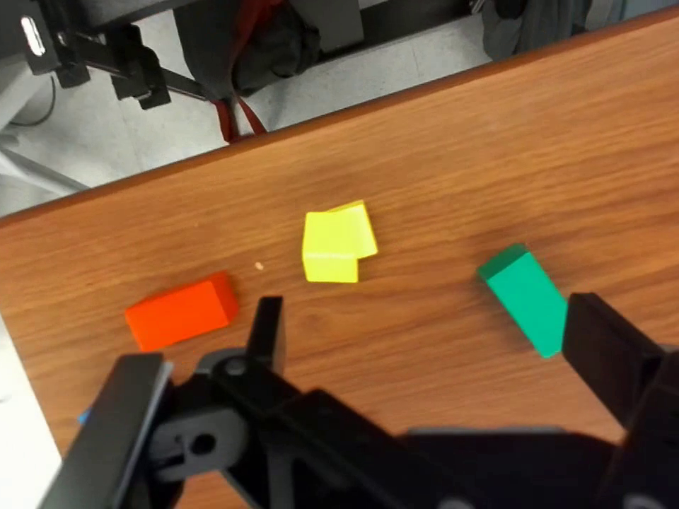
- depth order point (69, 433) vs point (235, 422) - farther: Point (69, 433)
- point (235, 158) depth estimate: 13 inches
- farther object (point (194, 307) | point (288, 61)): Point (288, 61)
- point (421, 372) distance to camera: 13 inches
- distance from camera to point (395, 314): 13 inches
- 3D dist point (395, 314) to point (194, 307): 5 inches
